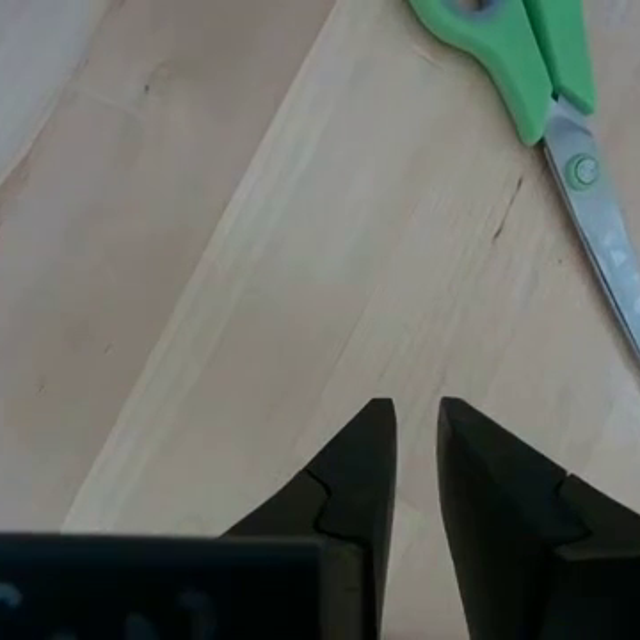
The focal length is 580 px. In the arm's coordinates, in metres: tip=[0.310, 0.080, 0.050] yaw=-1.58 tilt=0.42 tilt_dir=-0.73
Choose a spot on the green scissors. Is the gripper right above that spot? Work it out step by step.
Green scissors: pixel (520, 34)
Where the gripper would land: (328, 386)
Gap right in the image ≈ 0.054 m
Gap up in the image ≈ 0.102 m
Image right, in the arm's axes = (cos(yaw), sin(yaw)) = (cos(-1.58), sin(-1.58)) = (-0.009, -1.000)
Image up, in the arm's axes = (-sin(yaw), cos(yaw)) = (1.000, -0.009)
Move = gap right × image right + gap up × image up = 0.054 × (-0.009, -1.000) + 0.102 × (1.000, -0.009) = (0.102, -0.055) m
Target = tip + move = (0.310, 0.080) + (0.102, -0.055) = (0.412, 0.025) m
Length of the move = √(0.102² + (-0.055)²) = 0.116 m
Lined up (within 0.02 m)? 0.116 ≥ 0.02, so no
